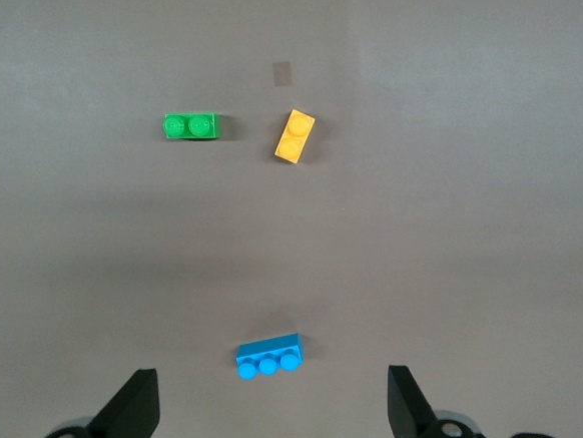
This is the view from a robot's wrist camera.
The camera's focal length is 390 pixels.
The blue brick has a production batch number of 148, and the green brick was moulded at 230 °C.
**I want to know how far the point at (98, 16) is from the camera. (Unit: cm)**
~51.2 centimetres

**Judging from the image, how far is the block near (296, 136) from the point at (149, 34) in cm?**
~23.7 centimetres

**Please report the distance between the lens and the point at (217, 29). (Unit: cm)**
~51.2 centimetres

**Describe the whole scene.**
Three toy bricks lie apart on a plain grey surface, with two of them in the upper part of the view and one near the bottom. A small darker square mark is visible on the surface near the top. Two black gripper fingers reach in from the bottom corners.

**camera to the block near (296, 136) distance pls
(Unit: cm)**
~49.5 centimetres

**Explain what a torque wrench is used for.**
A torque wrench is used to tighten a bolt or nut to a specific torque.

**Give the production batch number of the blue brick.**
148

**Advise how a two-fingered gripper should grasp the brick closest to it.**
Pinch its long sides near the middle.

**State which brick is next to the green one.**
The yellow-orange brick is next to the green brick, on its right.

